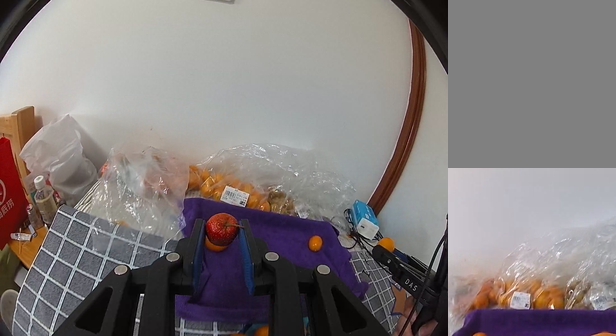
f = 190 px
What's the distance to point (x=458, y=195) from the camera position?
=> Depth: 476 mm.
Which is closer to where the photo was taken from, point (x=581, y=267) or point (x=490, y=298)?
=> Point (x=581, y=267) is closer to the camera.
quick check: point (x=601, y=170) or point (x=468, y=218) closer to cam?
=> The nearer one is point (x=601, y=170).
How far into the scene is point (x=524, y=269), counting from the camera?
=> I'd say 453 mm.
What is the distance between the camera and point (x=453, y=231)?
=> Close to 532 mm.
